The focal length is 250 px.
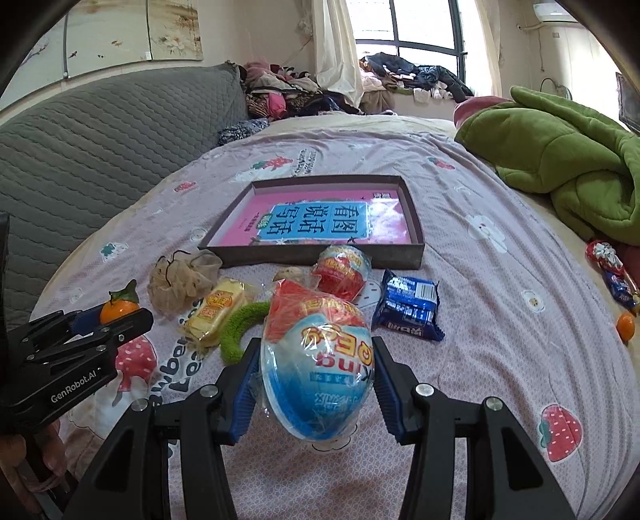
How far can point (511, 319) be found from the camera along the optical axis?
0.637 feet

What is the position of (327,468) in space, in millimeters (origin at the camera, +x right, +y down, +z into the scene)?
(7, 130, 132)

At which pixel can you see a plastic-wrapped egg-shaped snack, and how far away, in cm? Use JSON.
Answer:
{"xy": [318, 360], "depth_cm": 8.4}

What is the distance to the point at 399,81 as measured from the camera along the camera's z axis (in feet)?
6.36

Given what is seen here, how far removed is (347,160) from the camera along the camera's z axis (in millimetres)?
577

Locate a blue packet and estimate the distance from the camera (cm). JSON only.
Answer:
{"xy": [408, 306], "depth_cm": 21.0}

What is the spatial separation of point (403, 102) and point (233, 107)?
1866 millimetres

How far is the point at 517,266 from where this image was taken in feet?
0.81

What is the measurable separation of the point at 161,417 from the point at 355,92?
8.533ft

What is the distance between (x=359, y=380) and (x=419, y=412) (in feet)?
0.09

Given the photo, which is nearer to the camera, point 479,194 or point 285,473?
point 285,473

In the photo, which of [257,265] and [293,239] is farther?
[293,239]

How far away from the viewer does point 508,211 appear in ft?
1.14

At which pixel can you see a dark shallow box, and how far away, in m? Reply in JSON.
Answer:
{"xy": [287, 256], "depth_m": 0.299}

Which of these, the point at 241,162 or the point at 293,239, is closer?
the point at 293,239

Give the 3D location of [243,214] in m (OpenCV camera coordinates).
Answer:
(-0.137, -0.120, 0.426)

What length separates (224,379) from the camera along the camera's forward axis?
0.265 feet

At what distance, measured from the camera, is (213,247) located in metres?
0.31

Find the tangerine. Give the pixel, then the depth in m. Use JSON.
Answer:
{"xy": [118, 310], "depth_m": 0.139}

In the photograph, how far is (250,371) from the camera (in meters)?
0.09

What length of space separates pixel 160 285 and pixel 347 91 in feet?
7.85
